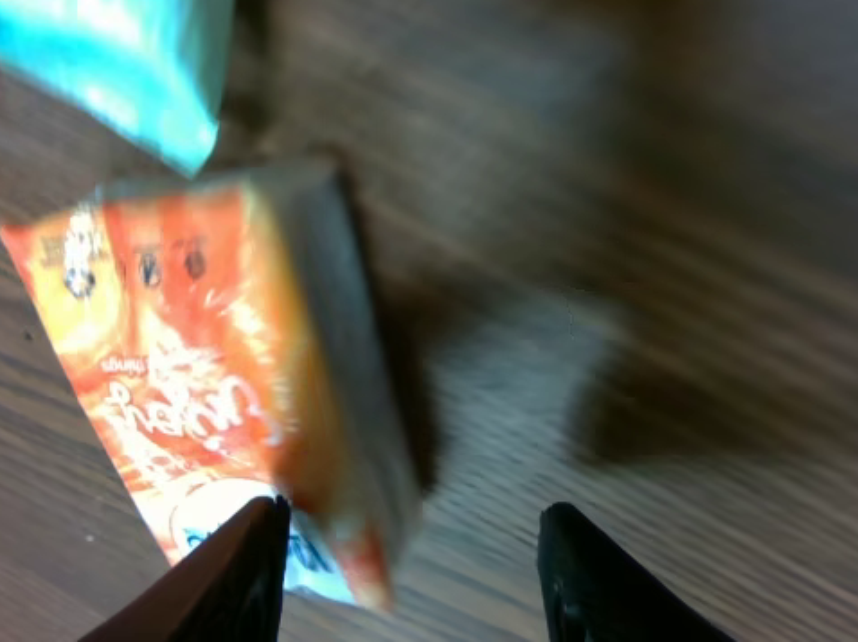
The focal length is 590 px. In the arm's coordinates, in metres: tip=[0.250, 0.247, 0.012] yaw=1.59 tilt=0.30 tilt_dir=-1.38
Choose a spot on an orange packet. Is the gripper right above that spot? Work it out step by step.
Orange packet: pixel (189, 355)
Where the gripper would land: (448, 450)
Error right in the picture ≈ -0.033 m
Error up in the picture ≈ 0.030 m
Picture right, in the arm's axes = (cos(yaw), sin(yaw)) = (cos(1.59), sin(1.59)) = (-0.019, 1.000)
Picture up, in the arm's axes = (-sin(yaw), cos(yaw)) = (-1.000, -0.019)
Move = error right · picture right + error up · picture up = -0.033 · (-0.019, 1.000) + 0.030 · (-1.000, -0.019) = (-0.029, -0.034) m
New position = tip + move = (0.250, 0.247) + (-0.029, -0.034) = (0.221, 0.213) m
Length of the move = √((-0.029)² + (-0.034)²) = 0.045 m
Lined up (within 0.02 m)? 0.045 ≥ 0.02, so no
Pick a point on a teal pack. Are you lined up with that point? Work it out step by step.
Teal pack: pixel (99, 47)
Where the gripper would land: (448, 450)
Error right in the picture ≈ -0.043 m
Error up in the picture ≈ 0.071 m
Picture right, in the arm's axes = (cos(yaw), sin(yaw)) = (cos(1.59), sin(1.59)) = (-0.019, 1.000)
Picture up, in the arm's axes = (-sin(yaw), cos(yaw)) = (-1.000, -0.019)
Move = error right · picture right + error up · picture up = -0.043 · (-0.019, 1.000) + 0.071 · (-1.000, -0.019) = (-0.070, -0.044) m
New position = tip + move = (0.250, 0.247) + (-0.070, -0.044) = (0.180, 0.203) m
Length of the move = √((-0.070)² + (-0.044)²) = 0.083 m
Lined up (within 0.02 m)? 0.083 ≥ 0.02, so no
